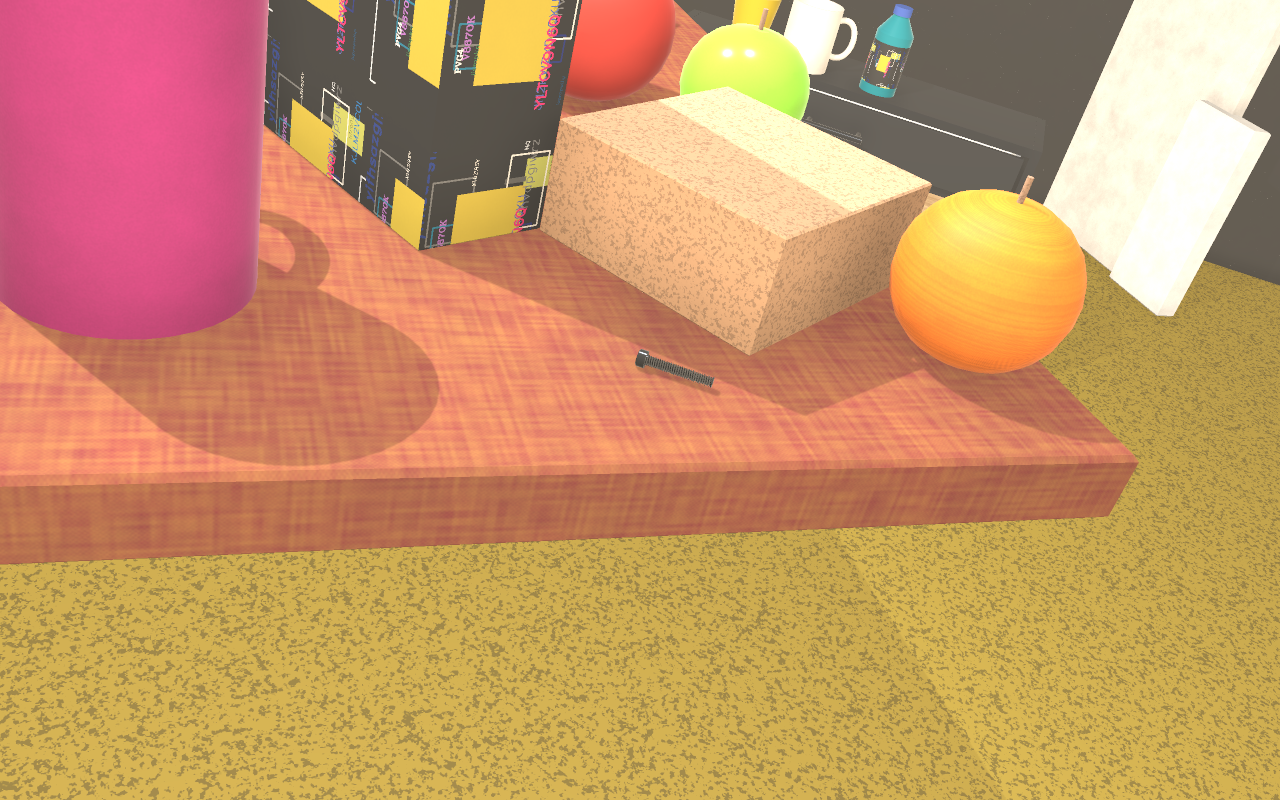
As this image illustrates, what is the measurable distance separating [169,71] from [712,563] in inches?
57.33

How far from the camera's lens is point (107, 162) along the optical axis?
315 mm

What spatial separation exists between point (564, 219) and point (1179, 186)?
2724 mm

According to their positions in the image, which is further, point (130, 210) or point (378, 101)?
point (378, 101)

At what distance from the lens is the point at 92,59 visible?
299 mm

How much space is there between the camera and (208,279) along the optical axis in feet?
1.154

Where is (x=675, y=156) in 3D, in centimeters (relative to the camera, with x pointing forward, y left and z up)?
(43.5, -1.3, 9.2)

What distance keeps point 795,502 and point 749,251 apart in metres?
0.091

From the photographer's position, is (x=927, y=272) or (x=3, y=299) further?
(x=927, y=272)

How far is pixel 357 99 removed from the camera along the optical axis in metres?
0.436

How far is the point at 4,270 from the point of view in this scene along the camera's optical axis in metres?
0.340

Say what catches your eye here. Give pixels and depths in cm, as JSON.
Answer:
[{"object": "bolt", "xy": [671, 368], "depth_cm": 39.5}]

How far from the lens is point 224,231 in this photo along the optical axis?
0.348 m

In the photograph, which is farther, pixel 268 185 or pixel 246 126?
pixel 268 185

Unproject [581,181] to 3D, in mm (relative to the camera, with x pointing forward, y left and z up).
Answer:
(446, 23, 84)

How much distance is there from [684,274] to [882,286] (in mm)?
106

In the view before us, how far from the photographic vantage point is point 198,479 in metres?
0.305

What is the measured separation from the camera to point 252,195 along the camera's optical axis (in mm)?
357
